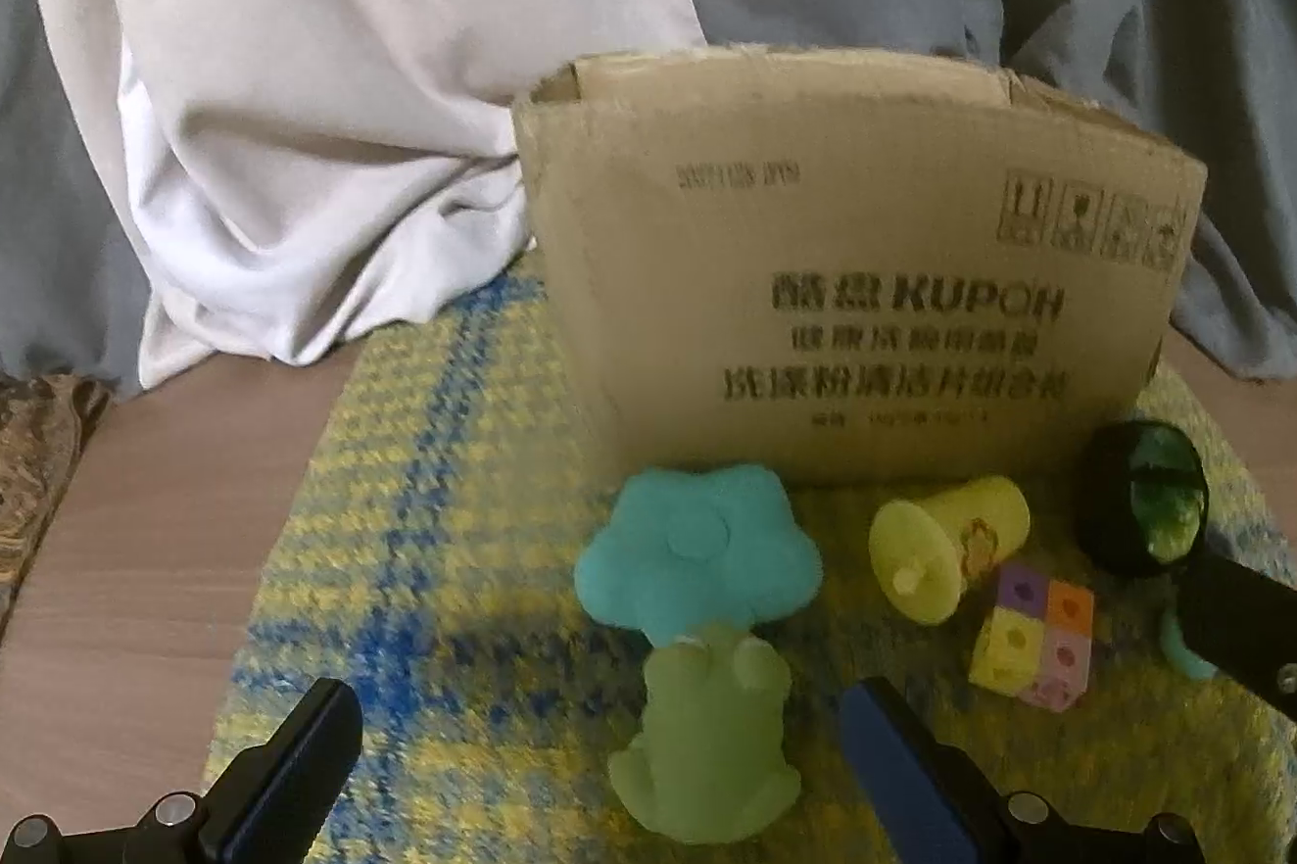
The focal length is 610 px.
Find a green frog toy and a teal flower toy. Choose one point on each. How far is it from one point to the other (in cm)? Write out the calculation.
Green frog toy: at (702, 774), depth ≈ 14.2 cm
Teal flower toy: at (686, 552), depth ≈ 19.1 cm
Gap across the image ≈ 5.4 cm
Depth gap = 19.1 - 14.2 = 4.9 cm
Distance = sqrt(gap across the image^2 + depth gap^2) = sqrt(5.4^2 + 4.9^2) = 7.3 cm
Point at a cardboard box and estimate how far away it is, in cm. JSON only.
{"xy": [816, 265], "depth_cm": 15.3}
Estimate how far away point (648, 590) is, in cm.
18.4
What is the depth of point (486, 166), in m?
0.390
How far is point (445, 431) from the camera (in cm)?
28.7
